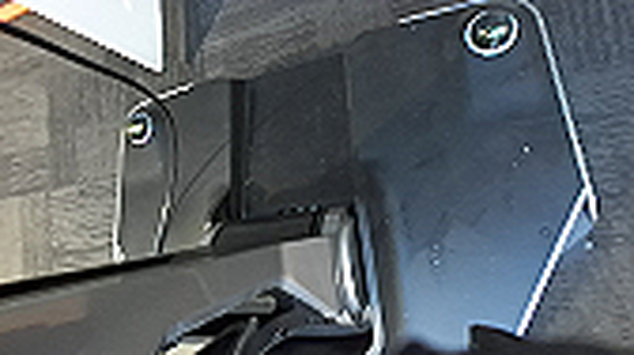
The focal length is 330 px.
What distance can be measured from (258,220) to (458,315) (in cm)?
24.2

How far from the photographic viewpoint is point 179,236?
0.503 m

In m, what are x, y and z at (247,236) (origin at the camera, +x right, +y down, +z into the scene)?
(-0.068, 0.062, 0.369)

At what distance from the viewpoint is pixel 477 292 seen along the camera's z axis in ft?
1.143

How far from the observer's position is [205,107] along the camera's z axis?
534 millimetres

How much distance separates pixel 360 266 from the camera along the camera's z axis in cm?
35.5

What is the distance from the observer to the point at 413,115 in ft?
1.346

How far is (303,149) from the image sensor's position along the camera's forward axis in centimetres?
48.8

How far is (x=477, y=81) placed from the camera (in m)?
0.389

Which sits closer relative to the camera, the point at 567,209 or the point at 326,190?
the point at 567,209

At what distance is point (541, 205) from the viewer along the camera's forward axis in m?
0.343

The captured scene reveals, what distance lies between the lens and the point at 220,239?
0.378 meters

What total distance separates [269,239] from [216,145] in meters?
0.221

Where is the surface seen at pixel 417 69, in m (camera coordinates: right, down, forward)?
(0.139, -0.141, 0.420)

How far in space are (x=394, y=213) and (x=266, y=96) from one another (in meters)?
0.292

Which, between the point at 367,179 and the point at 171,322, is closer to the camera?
the point at 171,322

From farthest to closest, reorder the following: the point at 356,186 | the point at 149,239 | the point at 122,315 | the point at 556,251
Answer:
the point at 149,239
the point at 356,186
the point at 556,251
the point at 122,315

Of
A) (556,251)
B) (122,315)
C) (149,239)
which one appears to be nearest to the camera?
(122,315)

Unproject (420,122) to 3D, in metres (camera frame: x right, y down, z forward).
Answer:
(0.139, -0.071, 0.405)

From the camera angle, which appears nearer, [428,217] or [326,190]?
[428,217]

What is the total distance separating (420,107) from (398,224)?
148 mm

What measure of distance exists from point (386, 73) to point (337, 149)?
120mm

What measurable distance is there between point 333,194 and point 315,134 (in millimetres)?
99
